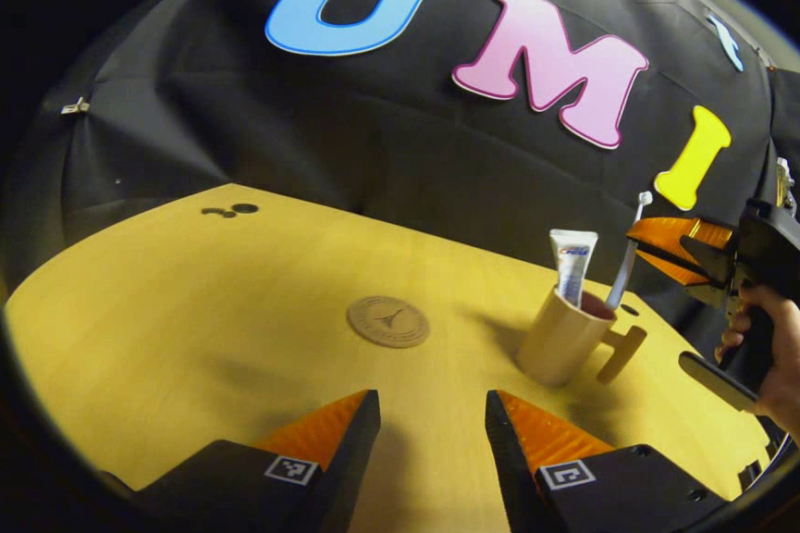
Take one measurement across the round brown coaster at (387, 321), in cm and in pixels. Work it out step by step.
Real size: about 9.2 cm
Edge pixels: (346, 313), (429, 330)
Apparent size = sqrt((429 - 346)^2 + (330 - 313)^2) = 85 px
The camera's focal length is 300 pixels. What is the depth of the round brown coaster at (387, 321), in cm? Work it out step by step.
Depth = focal length * real size / apparent size = 300 * 9.2 / 85 = 32.5 cm
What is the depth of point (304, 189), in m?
0.549
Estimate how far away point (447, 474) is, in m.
0.155
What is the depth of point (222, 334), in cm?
20.0
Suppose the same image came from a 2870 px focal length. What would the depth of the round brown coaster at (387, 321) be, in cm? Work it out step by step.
Depth = focal length * real size / apparent size = 2870 * 9.2 / 85 = 310.6 cm
